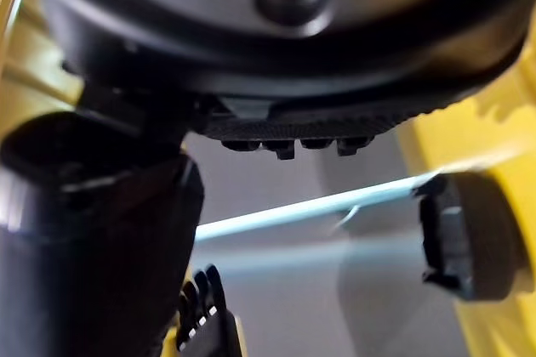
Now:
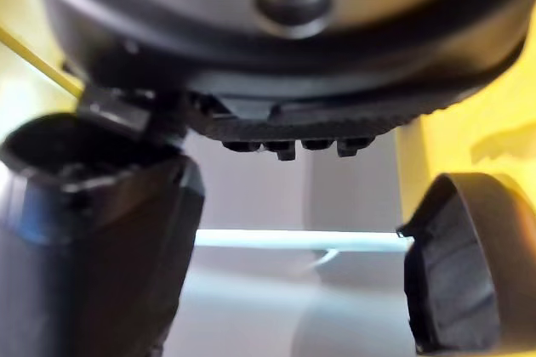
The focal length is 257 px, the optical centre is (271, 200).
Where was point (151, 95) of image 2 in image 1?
on the gripper
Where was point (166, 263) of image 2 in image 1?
on the gripper
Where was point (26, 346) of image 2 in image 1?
moved
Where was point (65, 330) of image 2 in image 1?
on the gripper
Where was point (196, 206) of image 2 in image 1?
on the gripper
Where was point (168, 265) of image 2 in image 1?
on the gripper
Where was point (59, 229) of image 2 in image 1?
on the gripper
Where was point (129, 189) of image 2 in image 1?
on the gripper
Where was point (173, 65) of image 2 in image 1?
on the gripper
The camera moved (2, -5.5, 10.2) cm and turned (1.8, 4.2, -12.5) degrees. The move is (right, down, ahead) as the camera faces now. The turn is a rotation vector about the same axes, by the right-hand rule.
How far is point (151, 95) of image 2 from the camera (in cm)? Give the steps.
Same point in image 1: it moves with the camera, so can't triangulate
Depth by eye ~ 5.4 cm
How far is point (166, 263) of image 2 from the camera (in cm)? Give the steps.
Same point in image 1: it moves with the camera, so can't triangulate
Depth by eye ~ 6.7 cm
